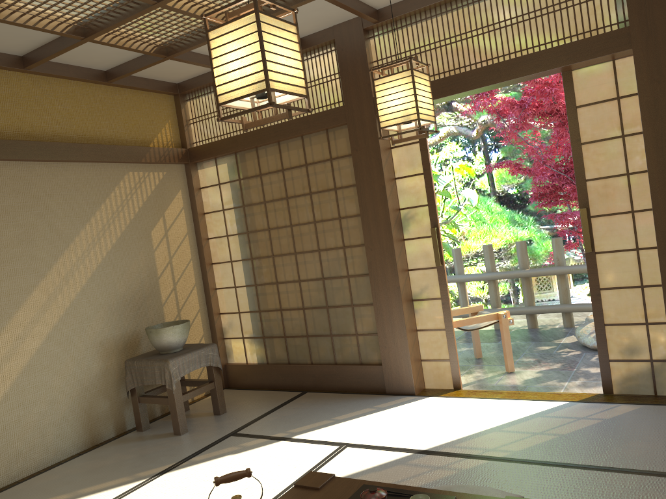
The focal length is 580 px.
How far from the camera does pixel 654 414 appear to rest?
3.50 m

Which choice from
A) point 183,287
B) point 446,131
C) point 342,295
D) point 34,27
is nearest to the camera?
point 34,27

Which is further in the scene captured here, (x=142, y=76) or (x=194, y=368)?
(x=142, y=76)

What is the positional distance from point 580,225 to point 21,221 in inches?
230

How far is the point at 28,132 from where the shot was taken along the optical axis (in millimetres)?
4311

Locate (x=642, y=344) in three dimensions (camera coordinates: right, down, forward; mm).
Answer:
(2066, 632, 3854)

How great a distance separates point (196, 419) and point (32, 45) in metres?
3.10

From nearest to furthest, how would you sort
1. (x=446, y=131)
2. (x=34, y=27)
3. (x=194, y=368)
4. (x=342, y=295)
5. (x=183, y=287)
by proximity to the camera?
1. (x=34, y=27)
2. (x=194, y=368)
3. (x=342, y=295)
4. (x=183, y=287)
5. (x=446, y=131)

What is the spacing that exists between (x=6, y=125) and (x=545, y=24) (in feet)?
12.6

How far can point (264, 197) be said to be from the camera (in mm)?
5247

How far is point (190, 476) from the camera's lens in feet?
11.8

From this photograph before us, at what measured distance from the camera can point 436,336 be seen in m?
4.63

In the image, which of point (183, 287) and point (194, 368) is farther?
point (183, 287)

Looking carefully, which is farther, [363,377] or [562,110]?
[562,110]

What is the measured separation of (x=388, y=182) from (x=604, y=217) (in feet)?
5.16

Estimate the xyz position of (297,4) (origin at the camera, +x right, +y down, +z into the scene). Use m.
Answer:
(-0.23, -1.62, 3.82)

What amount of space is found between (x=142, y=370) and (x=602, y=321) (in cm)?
343

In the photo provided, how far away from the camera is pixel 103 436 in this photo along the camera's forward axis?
180 inches

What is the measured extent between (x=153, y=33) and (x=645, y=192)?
3.52m

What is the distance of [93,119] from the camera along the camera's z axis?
4795 millimetres

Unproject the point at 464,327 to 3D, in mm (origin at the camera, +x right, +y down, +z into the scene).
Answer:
(1207, 718, 5286)

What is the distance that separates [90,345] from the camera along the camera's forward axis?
15.0 ft

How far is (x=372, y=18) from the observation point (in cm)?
430
